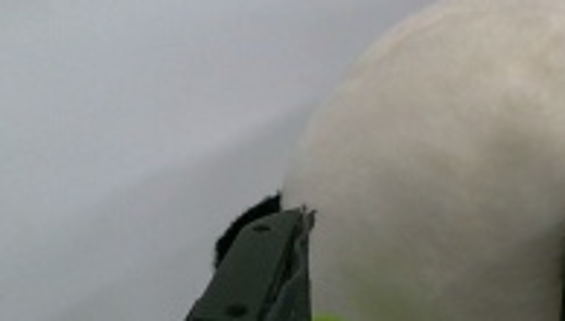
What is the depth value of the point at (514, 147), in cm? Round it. 11cm
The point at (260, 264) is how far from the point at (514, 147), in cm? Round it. 6cm
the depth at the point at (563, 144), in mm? 110mm
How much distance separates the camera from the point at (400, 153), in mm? 126mm
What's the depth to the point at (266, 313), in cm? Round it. 8cm
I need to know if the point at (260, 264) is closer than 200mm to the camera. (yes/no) Yes
